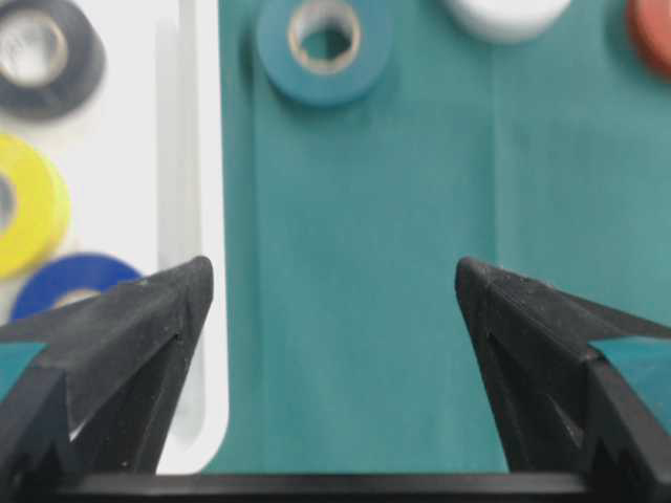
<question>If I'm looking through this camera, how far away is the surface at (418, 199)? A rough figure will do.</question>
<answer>36 cm</answer>
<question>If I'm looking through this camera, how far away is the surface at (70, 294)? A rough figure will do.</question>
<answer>33 cm</answer>
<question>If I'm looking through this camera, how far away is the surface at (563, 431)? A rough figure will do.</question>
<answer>13 cm</answer>
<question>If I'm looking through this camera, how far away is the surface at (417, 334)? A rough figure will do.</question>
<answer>35 cm</answer>
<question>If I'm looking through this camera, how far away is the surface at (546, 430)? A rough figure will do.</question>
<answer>13 cm</answer>
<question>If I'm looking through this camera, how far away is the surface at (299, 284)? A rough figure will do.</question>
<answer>35 cm</answer>
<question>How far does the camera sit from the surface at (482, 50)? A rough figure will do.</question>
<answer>37 cm</answer>
